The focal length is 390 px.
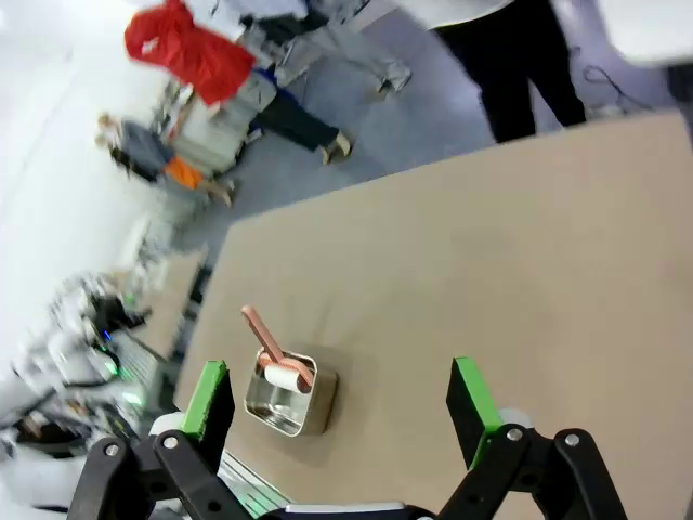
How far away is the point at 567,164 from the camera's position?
0.443 meters

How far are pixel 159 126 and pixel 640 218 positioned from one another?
16.193 feet

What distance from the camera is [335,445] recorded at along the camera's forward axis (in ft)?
1.835

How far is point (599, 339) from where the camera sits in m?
0.349

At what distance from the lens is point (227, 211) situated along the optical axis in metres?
4.017

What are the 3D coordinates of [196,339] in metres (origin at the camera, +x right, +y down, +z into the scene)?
(-0.443, 0.213, 1.083)

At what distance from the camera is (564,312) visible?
39.0 cm

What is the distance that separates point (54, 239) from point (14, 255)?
1.866 feet

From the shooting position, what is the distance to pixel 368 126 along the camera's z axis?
2538mm

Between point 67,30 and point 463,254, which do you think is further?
point 67,30

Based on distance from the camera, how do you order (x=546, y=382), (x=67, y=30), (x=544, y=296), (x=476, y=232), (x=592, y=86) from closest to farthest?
(x=546, y=382), (x=544, y=296), (x=476, y=232), (x=592, y=86), (x=67, y=30)

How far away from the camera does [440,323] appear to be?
51.3 cm

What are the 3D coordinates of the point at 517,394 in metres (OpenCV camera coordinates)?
(0.189, 0.143, 0.396)

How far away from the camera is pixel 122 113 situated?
4.399 meters

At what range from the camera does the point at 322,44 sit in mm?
2188

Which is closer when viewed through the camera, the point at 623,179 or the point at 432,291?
the point at 623,179

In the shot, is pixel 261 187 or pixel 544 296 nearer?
pixel 544 296

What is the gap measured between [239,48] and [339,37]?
24.95 inches

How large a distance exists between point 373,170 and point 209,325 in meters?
1.556

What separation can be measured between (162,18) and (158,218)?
3594 mm

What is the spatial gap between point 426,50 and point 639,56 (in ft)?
7.548

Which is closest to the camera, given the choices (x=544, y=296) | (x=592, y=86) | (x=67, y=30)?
(x=544, y=296)

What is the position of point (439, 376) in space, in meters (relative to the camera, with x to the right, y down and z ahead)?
(0.117, 0.140, 0.481)
